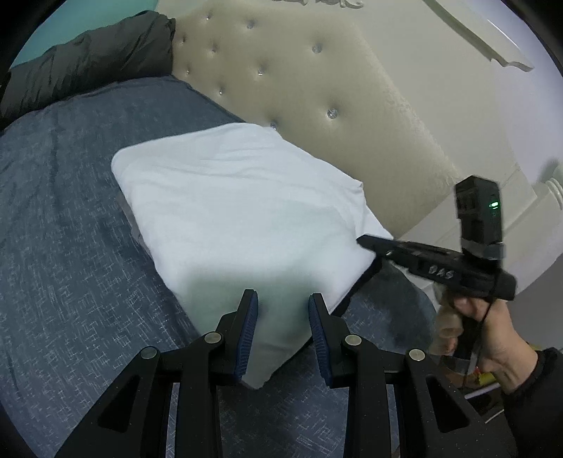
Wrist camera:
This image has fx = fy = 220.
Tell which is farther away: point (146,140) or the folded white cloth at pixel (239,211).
Point (146,140).
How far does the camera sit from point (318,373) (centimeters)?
21.9 cm.
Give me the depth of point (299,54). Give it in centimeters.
30.6 cm.
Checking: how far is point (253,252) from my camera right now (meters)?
0.150 m.
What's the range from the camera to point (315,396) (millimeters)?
199 mm.
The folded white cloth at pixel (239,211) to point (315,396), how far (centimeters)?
21.9 cm.
